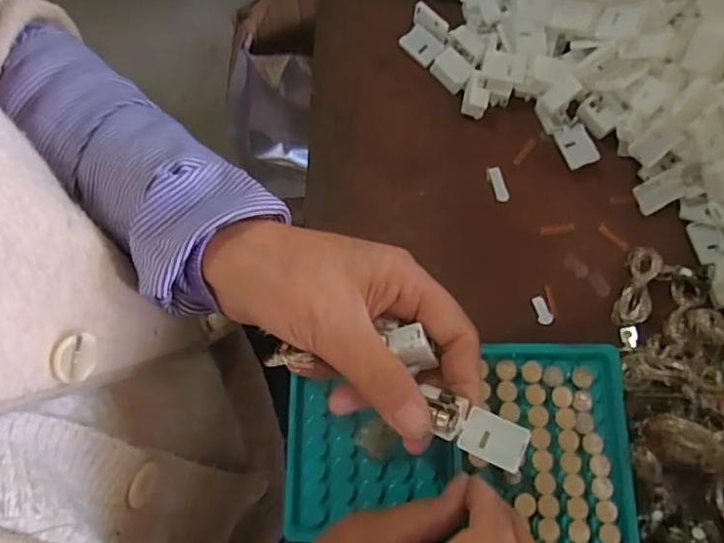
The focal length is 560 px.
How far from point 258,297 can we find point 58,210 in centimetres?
9.2

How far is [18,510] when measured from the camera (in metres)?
0.221

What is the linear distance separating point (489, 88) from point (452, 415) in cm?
22.1

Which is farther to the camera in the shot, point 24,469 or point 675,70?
point 675,70

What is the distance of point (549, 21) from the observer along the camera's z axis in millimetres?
361

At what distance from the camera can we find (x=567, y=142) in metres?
0.363

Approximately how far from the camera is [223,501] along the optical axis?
356 mm

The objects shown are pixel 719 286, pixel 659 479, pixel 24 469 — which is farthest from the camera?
pixel 719 286

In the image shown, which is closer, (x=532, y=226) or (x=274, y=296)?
(x=274, y=296)

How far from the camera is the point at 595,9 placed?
1.121 ft

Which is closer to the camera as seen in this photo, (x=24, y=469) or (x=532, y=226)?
(x=24, y=469)

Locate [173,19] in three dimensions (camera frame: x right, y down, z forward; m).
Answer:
(-0.432, -0.578, 1.294)

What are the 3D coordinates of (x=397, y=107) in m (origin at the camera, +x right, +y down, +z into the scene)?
(0.023, -0.108, 0.370)

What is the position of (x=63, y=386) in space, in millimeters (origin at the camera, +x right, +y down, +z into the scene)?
(-129, 50, 244)

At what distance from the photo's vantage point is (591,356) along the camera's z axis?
1.034 feet

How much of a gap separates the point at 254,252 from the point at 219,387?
157 millimetres

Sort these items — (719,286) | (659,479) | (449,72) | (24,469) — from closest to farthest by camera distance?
1. (24,469)
2. (659,479)
3. (719,286)
4. (449,72)

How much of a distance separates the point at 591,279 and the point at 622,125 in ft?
0.321

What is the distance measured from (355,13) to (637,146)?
210 mm

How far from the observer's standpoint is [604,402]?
0.309 meters

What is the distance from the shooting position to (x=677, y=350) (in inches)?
12.75

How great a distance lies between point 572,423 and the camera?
0.990 ft

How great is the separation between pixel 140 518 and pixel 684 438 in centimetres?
29.1
